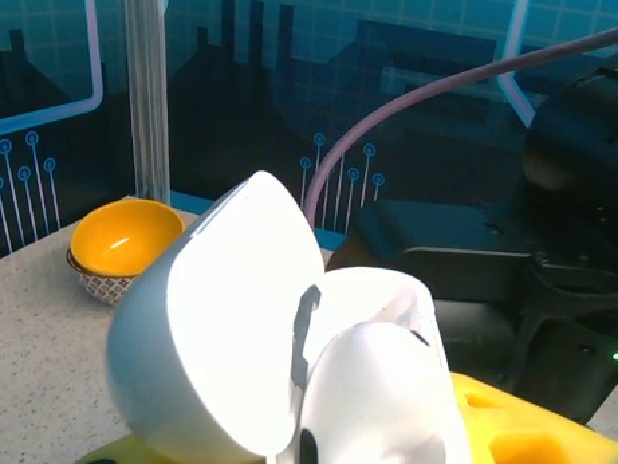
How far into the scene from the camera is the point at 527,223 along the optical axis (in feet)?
0.61

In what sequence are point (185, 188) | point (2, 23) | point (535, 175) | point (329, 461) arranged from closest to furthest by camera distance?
point (329, 461), point (535, 175), point (2, 23), point (185, 188)

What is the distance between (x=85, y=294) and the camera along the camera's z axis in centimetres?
59.1

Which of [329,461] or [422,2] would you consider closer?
[329,461]

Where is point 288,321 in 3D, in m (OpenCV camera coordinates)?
(-0.003, 0.013, 0.077)

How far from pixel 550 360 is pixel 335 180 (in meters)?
0.57

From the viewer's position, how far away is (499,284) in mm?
166

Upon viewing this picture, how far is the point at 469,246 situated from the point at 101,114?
0.69 m

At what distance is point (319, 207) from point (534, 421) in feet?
2.30

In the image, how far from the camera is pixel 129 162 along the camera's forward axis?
0.82 metres

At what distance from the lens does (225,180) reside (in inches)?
32.35

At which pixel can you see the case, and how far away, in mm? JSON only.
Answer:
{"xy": [370, 431], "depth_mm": 63}

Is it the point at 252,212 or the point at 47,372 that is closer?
the point at 252,212

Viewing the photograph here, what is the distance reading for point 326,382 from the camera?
68 mm

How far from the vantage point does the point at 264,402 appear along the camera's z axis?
64 mm

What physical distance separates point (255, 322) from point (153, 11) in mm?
762

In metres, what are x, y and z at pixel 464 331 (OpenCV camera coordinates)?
(0.050, 0.032, 0.164)

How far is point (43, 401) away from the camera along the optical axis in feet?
1.50

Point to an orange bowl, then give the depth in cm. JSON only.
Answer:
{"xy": [126, 240], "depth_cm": 59.2}
